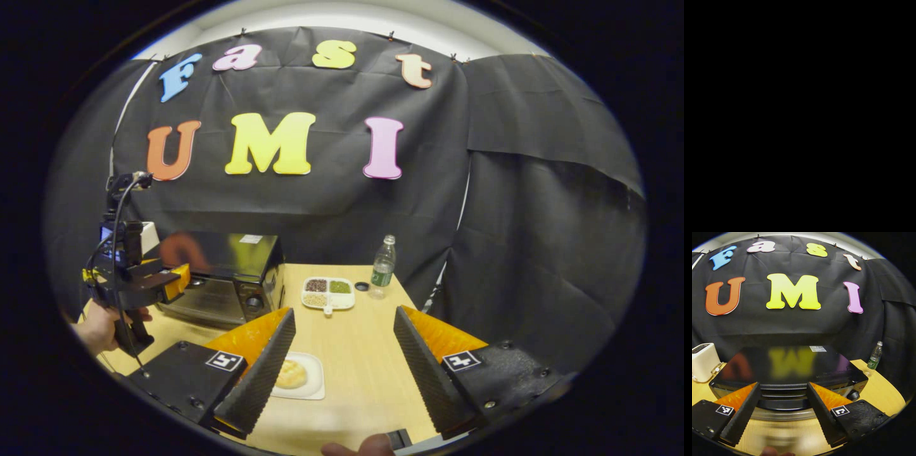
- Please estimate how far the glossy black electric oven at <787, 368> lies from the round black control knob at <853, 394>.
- 15.6 cm
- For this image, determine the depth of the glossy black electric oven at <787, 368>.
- 18.3 cm
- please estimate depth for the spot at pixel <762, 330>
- 52.0 cm
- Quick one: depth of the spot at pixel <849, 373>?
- 17.5 cm
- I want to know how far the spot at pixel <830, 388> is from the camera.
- 14.8 cm
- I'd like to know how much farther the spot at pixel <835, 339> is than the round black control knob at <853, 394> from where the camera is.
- 48.0 cm
